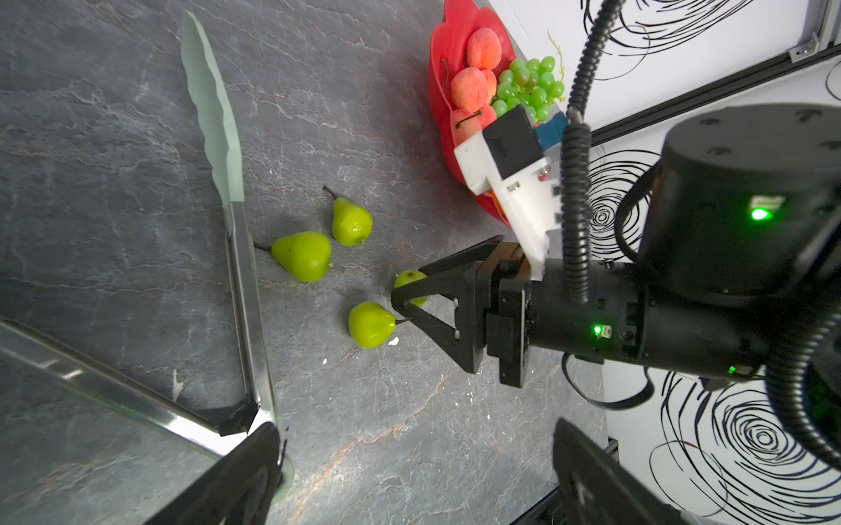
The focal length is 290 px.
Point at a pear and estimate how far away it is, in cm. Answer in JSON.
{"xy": [351, 217], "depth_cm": 20.7}
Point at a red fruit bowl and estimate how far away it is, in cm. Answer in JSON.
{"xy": [465, 19], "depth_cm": 33.3}
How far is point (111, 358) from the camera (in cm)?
13.4
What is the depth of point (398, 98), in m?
0.295
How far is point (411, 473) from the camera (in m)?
0.248
